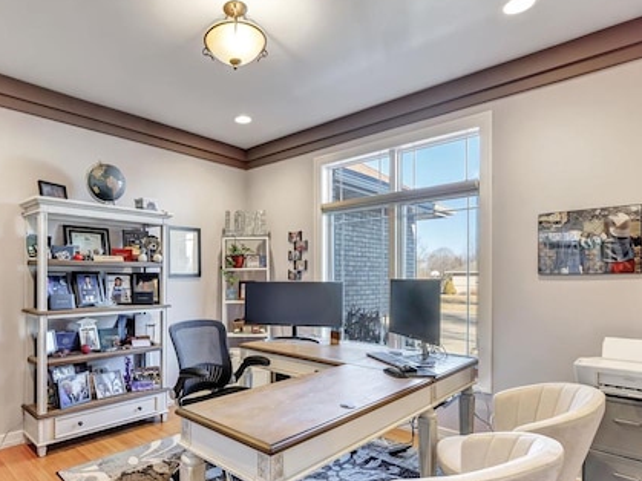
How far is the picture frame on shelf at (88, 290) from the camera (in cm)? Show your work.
Edges: (88, 273), (88, 306)
Real size ≈ 27.5 cm
Size in the image = 306 − 273 = 33 px
Focal length ≈ 420 px
Depth = focal length × real size ÷ size in the image = 420 × 27.5 ÷ 33 = 350.0 cm
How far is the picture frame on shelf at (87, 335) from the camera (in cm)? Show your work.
Edges: (85, 319), (91, 352)
Real size ≈ 28.0 cm
Size in the image = √((91 − 85)² + (352 − 319)²) = 34 px
Depth = focal length × real size ÷ size in the image = 420 × 28.0 ÷ 34 = 345.9 cm
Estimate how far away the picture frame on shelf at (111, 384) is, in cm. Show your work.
Edges: (94, 388), (124, 382)
Real size ≈ 25.1 cm
Size in the image = √((124 − 94)² + (388 − 382)²) = 31 px
Depth = focal length × real size ÷ size in the image = 420 × 25.1 ÷ 31 = 340.1 cm
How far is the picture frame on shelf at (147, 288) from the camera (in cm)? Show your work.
Edges: (146, 272), (146, 304)
Real size ≈ 28.8 cm
Size in the image = 304 − 272 = 32 px
Depth = focal length × real size ÷ size in the image = 420 × 28.8 ÷ 32 = 378.0 cm
